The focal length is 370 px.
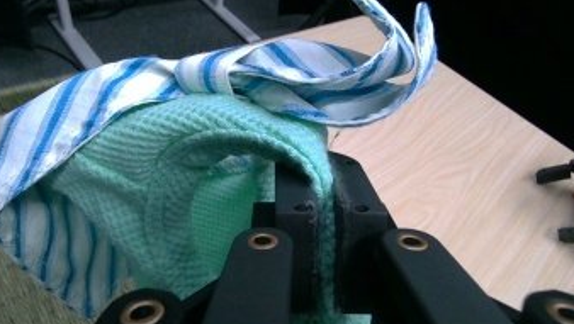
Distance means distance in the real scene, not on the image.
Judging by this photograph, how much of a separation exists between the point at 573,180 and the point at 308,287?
0.627m

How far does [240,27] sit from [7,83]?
3.347 feet

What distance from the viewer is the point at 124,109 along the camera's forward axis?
0.101 meters

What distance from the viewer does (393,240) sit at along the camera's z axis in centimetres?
7.2

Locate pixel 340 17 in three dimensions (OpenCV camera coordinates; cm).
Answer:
(25.7, -69.8, 177.8)

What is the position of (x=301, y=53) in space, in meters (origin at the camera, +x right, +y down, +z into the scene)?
(0.004, -0.033, 0.111)

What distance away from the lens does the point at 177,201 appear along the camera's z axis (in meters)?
0.107

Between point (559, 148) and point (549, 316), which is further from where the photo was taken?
point (559, 148)

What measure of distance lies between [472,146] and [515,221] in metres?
0.129

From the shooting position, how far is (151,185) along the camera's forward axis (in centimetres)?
10.1

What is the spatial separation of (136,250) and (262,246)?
0.057 m

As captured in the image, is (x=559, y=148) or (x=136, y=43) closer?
(x=559, y=148)

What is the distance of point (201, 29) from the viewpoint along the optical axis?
5.876 ft

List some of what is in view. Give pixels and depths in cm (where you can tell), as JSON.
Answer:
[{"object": "striped cloth", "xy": [262, 75], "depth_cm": 10.0}, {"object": "green cloth", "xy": [202, 177]}]

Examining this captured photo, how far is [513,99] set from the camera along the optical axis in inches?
49.33

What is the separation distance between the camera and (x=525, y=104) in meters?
1.227

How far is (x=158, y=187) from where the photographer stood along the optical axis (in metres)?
0.101

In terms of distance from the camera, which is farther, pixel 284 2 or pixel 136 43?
pixel 284 2
